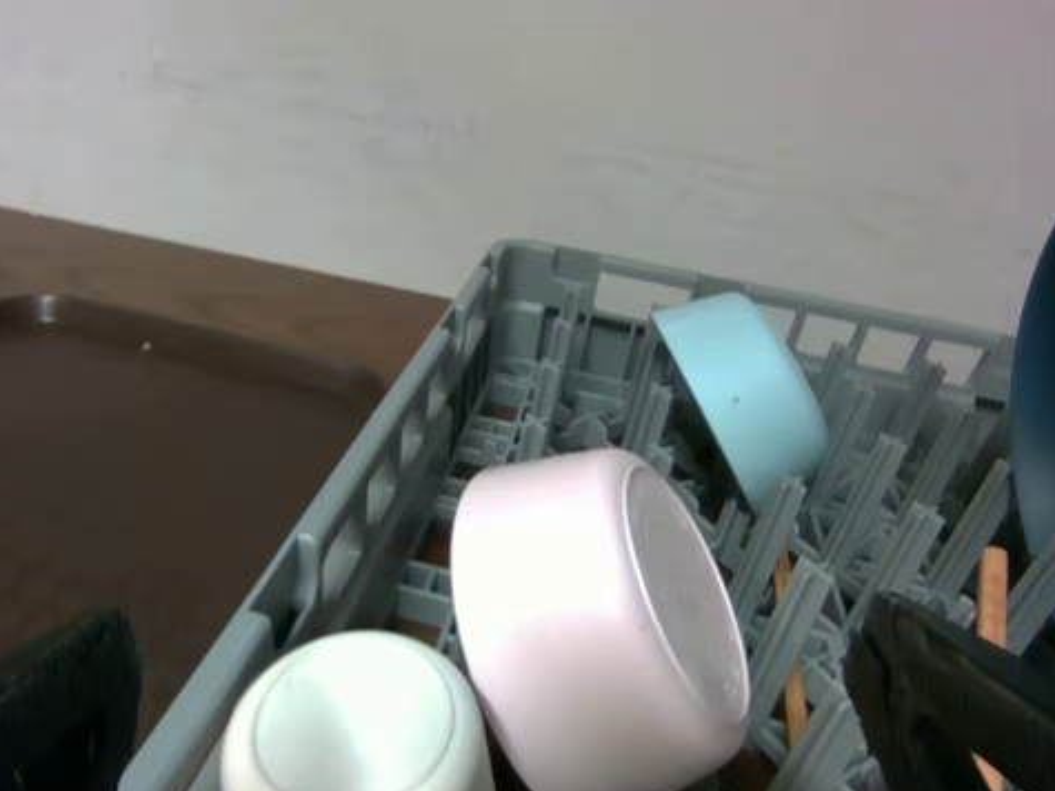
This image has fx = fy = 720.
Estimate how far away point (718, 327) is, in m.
0.346
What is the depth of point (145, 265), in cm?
60.7
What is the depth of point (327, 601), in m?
0.237
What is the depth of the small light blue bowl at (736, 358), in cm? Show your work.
True size ≈ 4.9 cm
Opposite edges: (703, 413), (795, 365)
Size in the image = √((795 − 703)² + (413 − 365)²) = 104 px
Depth = focal length × true size ÷ size in the image = 720 × 4.9 ÷ 104 = 33.9 cm
